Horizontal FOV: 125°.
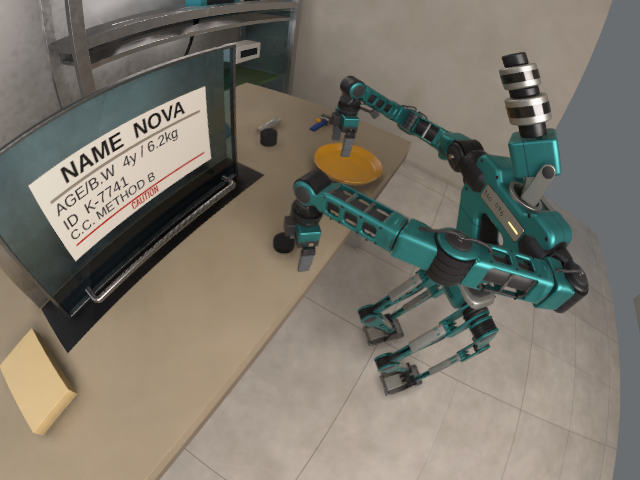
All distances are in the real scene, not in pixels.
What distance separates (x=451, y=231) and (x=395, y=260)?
1.412 metres

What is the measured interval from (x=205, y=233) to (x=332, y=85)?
2.252m

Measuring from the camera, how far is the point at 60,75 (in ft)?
3.784

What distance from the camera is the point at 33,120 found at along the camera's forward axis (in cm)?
117.5

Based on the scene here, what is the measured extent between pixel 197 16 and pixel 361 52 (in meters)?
1.397

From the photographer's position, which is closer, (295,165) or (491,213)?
(491,213)

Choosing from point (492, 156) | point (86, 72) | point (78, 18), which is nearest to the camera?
point (492, 156)

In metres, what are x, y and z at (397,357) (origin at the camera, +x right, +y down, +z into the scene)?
(0.269, 0.407, 0.939)

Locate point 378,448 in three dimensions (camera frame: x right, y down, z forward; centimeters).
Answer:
(26.7, 95.1, 108.8)

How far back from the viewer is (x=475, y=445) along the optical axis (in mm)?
1097

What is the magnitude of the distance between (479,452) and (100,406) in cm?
161.4

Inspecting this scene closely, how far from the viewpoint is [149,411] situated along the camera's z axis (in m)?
0.470

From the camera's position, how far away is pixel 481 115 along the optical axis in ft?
6.428

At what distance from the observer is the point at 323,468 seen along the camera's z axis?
1007 millimetres

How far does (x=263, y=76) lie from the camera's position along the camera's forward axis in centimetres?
236.4

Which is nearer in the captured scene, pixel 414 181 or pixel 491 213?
pixel 491 213

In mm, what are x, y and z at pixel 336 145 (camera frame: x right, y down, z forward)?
(66, -379, 1137)

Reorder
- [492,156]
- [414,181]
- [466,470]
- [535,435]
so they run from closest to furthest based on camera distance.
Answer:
1. [492,156]
2. [466,470]
3. [535,435]
4. [414,181]

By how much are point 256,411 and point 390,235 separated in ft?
3.592

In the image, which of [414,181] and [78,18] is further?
[414,181]

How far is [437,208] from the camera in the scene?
2.251m

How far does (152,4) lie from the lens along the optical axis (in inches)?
56.45

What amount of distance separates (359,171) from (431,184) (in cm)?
163.5
